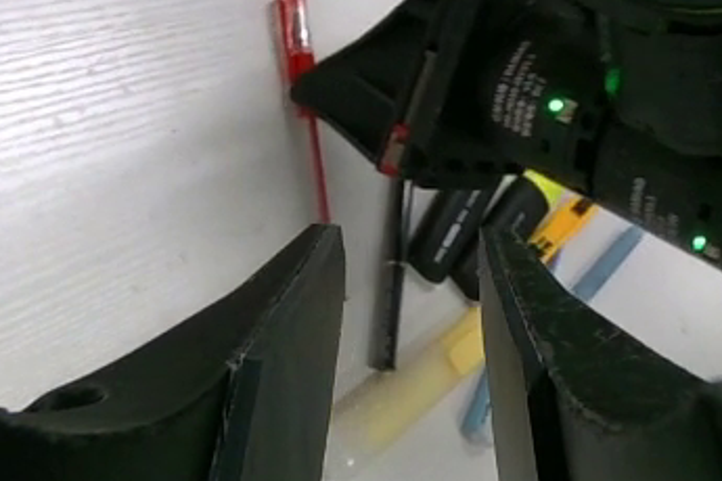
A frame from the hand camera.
Question: What's the distance from the claw tips to the light blue pen near (474, 427) in m? Reply in plain English.
Answer: The distance from the fingertips to the light blue pen near (474, 427) is 0.265 metres.

Question: Quick check: fingertips to the red pen near (294, 26), along the approach axis, how far in m? Reply in plain English.
Answer: Looking down the gripper's axis, the fingertips are behind the red pen near (294, 26) by 0.206 metres.

Question: Where's the red pen near (294, 26) relative to the claw, left or right? Reply in plain English.
Answer: For alignment with the red pen near (294, 26), the direction of travel is left.

